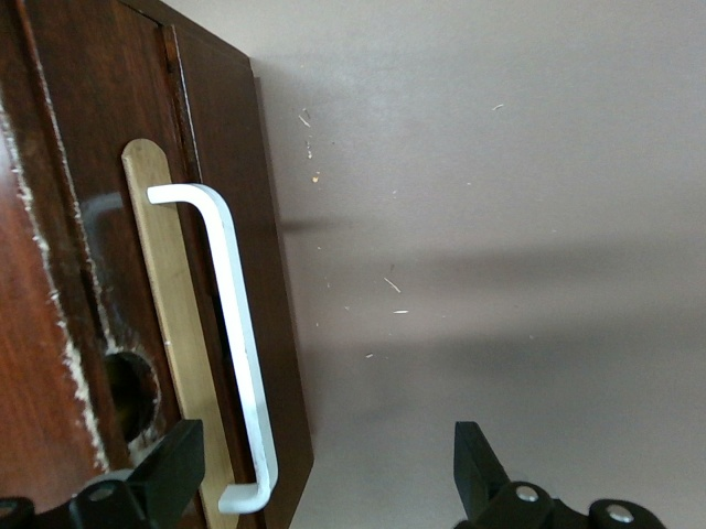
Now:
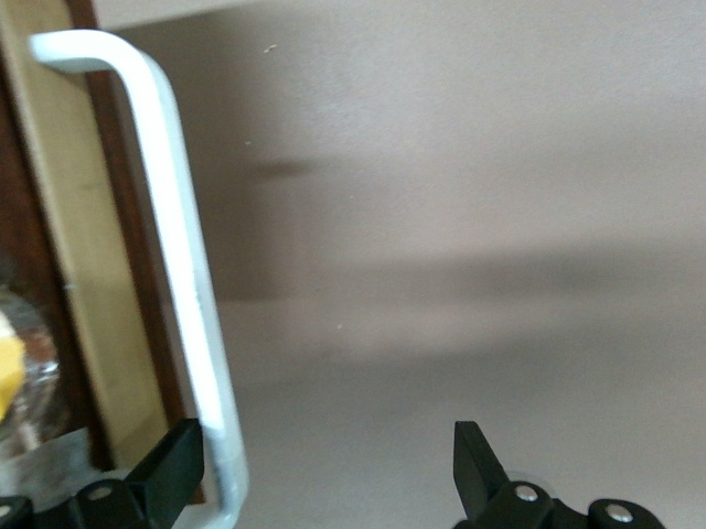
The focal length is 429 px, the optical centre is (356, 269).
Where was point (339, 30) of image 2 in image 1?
[561, 92]
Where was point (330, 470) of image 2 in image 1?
[506, 458]
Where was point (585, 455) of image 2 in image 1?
out of view
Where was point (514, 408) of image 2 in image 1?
[681, 412]
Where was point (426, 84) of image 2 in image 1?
[633, 139]
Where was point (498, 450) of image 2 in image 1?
[662, 448]
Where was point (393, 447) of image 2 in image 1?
[566, 441]
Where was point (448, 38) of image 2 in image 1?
[658, 100]
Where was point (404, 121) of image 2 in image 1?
[610, 169]
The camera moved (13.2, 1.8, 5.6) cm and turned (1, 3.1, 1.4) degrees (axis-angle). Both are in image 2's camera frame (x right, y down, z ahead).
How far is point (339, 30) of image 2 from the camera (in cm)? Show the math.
Same point in image 1: (561, 92)
Lens distortion: small
Corrected for the turn = (561, 92) rotated by (-1, -3.1, -1.4) degrees = (528, 100)
Shift in x = 528 - 339 = 189 px
Pixels from centre = 528 - 356 = 172 px
Depth = (focal length · move right - pixels from centre · move ahead) / shift = (429 · 13.2 - 172 · 5.6) / 189 = (5662.8 - 963.2) / 189 = 4699.6 / 189 = 24.9 cm
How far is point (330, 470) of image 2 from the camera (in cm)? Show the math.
Same point in image 1: (506, 458)
Lens distortion: small
Corrected for the turn = (506, 458) rotated by (-1, -3.1, -1.4) degrees = (486, 460)
Shift in x = 486 - 330 = 156 px
Pixels from centre = 486 - 356 = 130 px
Depth = (focal length · move right - pixels from centre · move ahead) / shift = (429 · 13.2 - 130 · 5.6) / 156 = (5662.8 - 728) / 156 = 4934.8 / 156 = 31.6 cm
